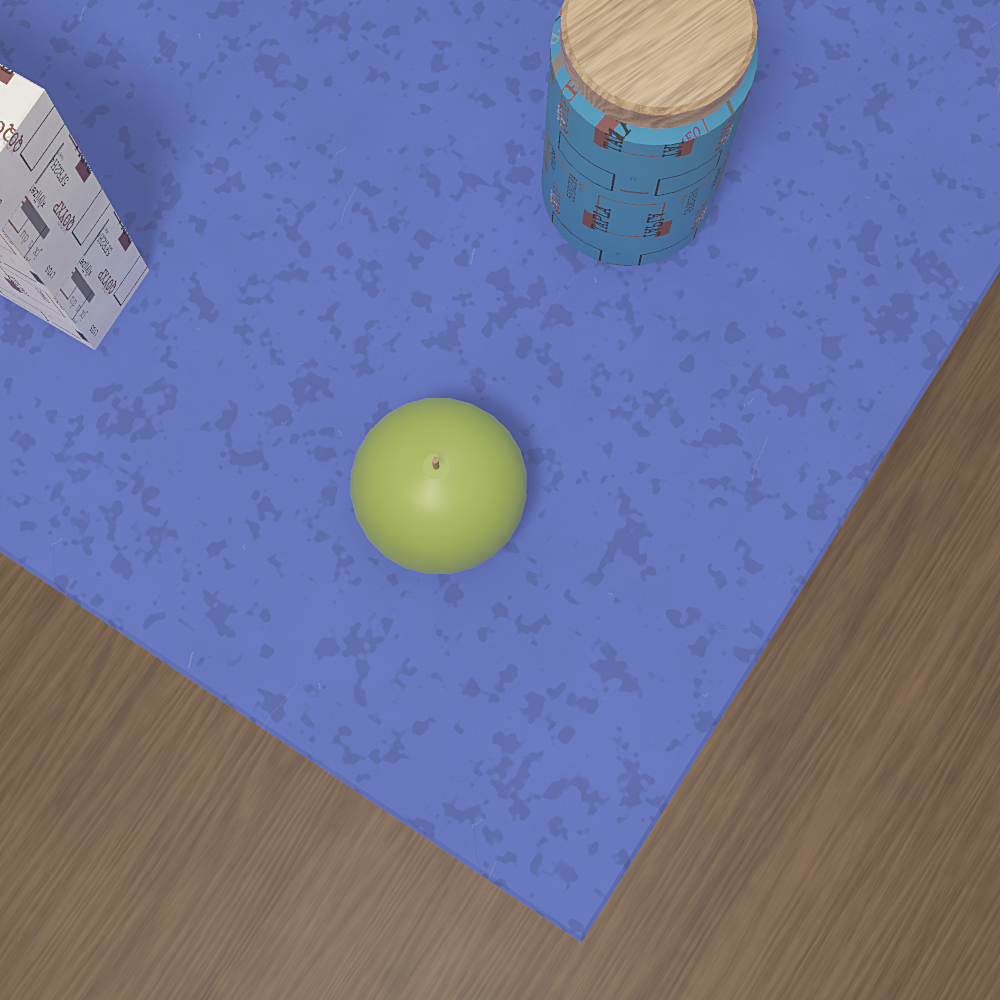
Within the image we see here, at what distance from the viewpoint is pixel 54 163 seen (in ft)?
1.916

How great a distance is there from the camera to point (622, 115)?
0.582 meters

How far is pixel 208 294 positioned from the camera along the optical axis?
2.345ft

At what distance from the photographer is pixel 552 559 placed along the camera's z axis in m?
0.690

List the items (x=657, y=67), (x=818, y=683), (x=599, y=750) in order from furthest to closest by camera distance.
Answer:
(x=818, y=683) → (x=599, y=750) → (x=657, y=67)

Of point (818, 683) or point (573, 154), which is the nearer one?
point (573, 154)

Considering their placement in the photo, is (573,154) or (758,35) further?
(758,35)

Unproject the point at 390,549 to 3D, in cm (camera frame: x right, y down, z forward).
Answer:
(-4.3, 1.9, 64.6)

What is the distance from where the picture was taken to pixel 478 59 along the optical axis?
0.739 meters

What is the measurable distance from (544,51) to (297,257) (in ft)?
0.478

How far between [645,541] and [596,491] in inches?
1.16

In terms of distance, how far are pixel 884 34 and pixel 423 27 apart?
0.207 meters

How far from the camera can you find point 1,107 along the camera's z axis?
54.8 cm

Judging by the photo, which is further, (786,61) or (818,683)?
(818,683)

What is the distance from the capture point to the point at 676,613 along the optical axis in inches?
26.97

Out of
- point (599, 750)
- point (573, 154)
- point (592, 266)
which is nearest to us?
point (573, 154)

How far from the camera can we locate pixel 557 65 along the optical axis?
59.8 cm

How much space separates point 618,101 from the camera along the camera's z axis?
0.576 m

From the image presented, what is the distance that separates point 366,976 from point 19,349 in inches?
37.43

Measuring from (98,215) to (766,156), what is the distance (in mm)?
290

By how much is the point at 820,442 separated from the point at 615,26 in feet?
0.686

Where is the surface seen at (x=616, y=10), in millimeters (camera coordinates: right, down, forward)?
(41, -173, 582)

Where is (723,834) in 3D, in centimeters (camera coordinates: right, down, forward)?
(20.9, 31.2, 154.2)
